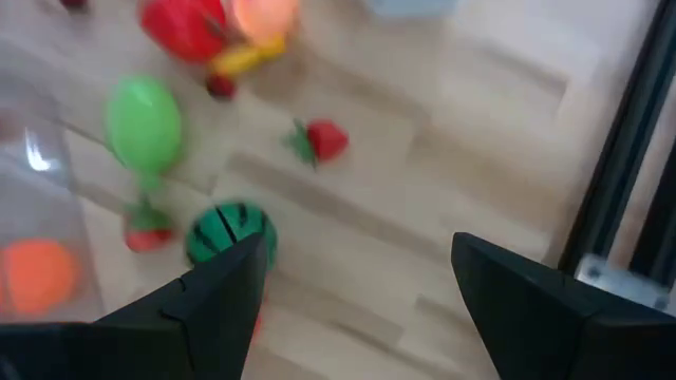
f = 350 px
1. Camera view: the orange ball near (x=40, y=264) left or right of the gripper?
From what I can see, left.
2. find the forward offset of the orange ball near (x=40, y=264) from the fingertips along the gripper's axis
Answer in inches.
Something like 4.2 in.
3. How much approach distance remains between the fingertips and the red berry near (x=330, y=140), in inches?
About 6.3 in, forward only.
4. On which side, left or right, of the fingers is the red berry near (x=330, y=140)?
Easy: left.
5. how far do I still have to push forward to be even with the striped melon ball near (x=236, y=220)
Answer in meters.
0.107 m forward.
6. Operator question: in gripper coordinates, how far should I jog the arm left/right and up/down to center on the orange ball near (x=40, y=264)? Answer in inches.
It's 8.5 in left and 3.1 in down in the gripper's frame.
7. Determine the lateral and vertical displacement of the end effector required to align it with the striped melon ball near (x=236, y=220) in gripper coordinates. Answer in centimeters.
Go 7.6 cm left and 4.4 cm down.
